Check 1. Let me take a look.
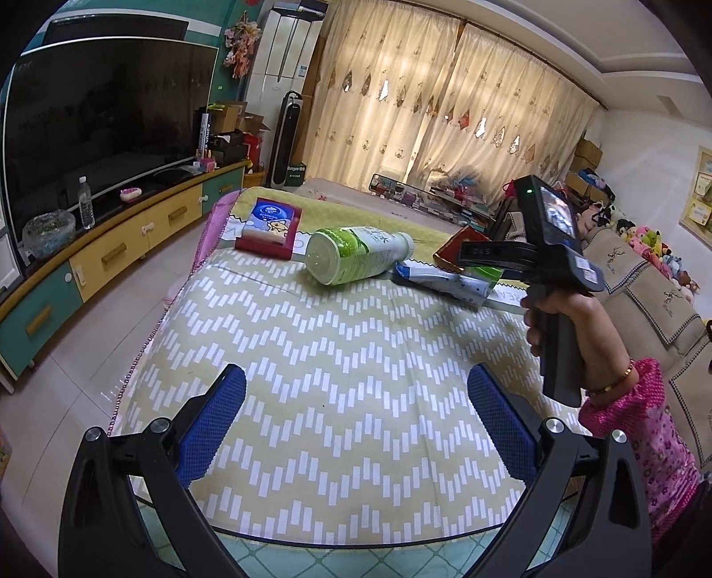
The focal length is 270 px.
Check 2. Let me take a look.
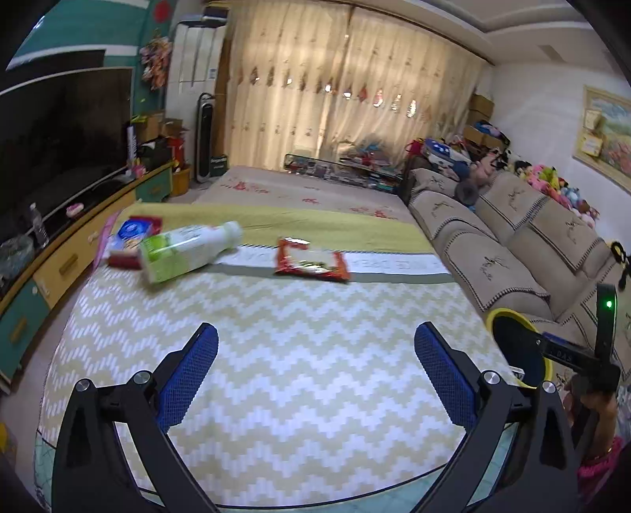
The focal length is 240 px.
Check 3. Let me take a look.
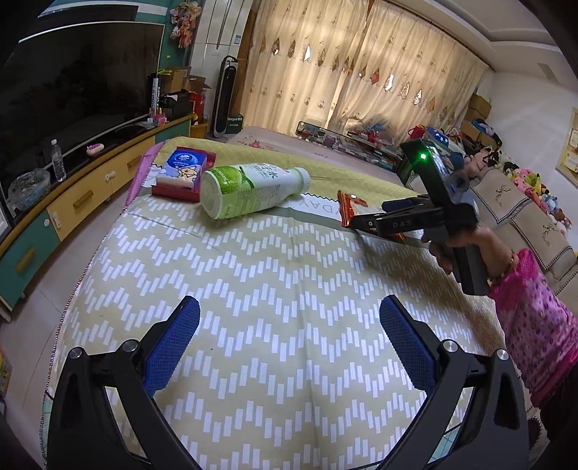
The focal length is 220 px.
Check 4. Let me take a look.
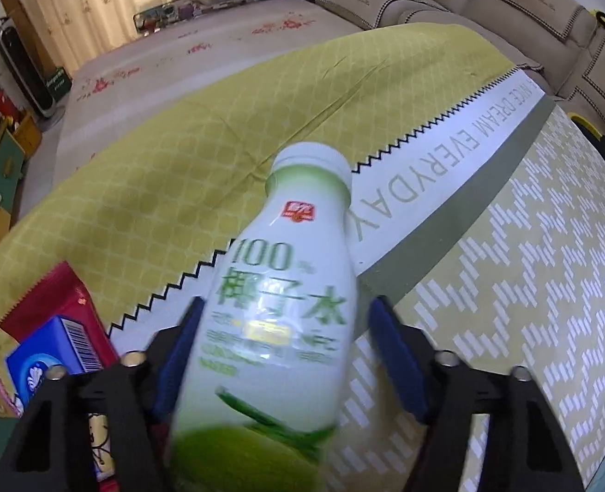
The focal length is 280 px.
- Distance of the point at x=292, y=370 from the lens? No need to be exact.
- Approximately 8 cm
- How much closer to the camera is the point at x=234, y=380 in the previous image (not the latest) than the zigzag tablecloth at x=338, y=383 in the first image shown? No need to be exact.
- 7 cm
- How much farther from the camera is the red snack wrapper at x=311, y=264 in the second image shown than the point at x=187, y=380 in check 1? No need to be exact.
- 19 cm
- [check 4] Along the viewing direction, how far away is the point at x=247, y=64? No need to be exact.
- Approximately 112 cm
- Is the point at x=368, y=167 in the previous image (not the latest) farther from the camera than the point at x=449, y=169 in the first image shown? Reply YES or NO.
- NO
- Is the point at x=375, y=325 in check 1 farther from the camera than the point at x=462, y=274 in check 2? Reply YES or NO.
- NO
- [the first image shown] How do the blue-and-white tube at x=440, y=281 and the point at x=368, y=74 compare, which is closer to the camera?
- The blue-and-white tube at x=440, y=281
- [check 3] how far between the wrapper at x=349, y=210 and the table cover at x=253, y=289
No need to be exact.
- Approximately 20 cm
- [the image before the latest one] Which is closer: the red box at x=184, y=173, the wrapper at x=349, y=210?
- The red box
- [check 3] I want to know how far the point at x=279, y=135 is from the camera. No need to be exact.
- Approximately 229 cm
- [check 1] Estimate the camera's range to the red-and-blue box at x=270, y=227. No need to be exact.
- Approximately 30 cm
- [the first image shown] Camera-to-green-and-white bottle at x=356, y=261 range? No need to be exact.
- Approximately 28 cm
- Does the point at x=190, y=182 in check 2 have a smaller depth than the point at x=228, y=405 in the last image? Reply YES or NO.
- NO
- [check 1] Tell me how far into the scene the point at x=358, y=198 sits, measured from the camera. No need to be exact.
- Approximately 231 cm
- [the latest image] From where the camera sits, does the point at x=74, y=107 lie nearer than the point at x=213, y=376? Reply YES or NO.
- NO
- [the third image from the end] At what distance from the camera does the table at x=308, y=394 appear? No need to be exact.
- Approximately 21 cm
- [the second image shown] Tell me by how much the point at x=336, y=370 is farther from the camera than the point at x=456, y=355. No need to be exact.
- Approximately 15 cm
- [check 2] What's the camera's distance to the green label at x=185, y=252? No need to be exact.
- Approximately 26 cm
